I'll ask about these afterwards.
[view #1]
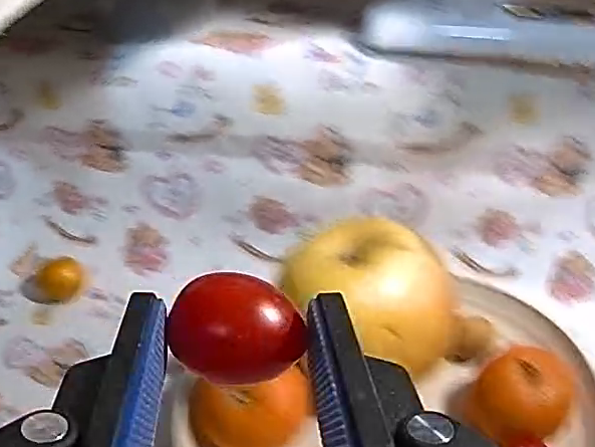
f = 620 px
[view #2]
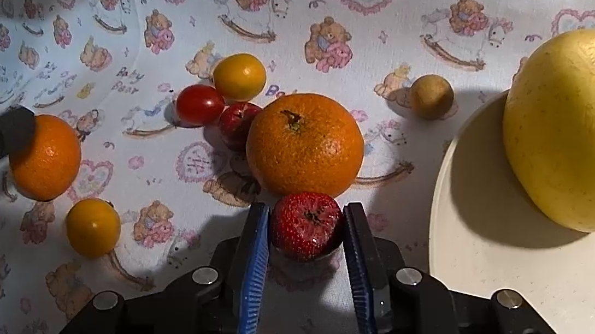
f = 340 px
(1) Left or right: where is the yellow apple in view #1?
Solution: right
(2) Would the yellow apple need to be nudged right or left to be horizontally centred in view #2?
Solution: left
